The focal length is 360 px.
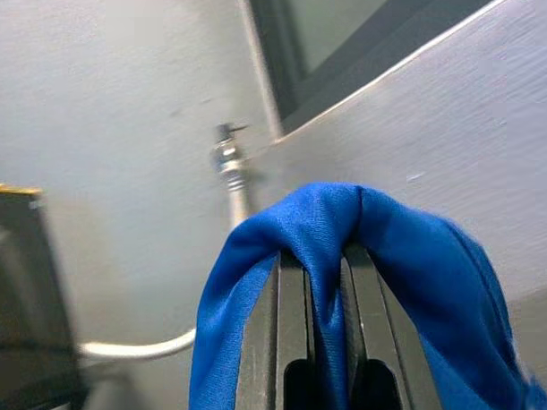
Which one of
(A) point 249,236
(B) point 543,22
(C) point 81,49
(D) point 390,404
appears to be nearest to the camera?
(D) point 390,404

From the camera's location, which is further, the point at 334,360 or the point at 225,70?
the point at 225,70

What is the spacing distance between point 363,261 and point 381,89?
1.113 ft

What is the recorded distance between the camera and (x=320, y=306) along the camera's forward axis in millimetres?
80

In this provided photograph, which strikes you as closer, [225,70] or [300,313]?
[300,313]

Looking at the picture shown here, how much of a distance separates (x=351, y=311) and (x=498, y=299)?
0.075m

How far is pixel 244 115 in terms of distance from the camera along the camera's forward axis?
612 mm

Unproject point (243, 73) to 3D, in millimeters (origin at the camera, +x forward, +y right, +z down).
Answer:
(615, -50, -224)

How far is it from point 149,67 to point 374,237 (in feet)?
1.932

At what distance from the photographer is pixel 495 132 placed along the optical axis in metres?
0.283

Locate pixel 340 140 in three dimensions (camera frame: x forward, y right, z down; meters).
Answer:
(0.445, 0.083, -0.080)

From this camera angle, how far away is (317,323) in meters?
0.079

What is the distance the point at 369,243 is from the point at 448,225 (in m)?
0.036

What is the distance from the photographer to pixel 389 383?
6.5 centimetres

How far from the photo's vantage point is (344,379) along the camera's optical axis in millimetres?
75

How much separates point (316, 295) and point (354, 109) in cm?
37.4

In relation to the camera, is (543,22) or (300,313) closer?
(300,313)

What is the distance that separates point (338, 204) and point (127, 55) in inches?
23.57

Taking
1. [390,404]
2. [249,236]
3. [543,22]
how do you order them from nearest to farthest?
[390,404] < [249,236] < [543,22]

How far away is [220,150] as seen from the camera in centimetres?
59.1

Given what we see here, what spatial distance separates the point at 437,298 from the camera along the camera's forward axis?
0.330ft

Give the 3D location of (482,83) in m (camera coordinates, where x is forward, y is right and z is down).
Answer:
(0.291, 0.170, -0.099)

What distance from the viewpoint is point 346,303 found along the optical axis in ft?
0.258
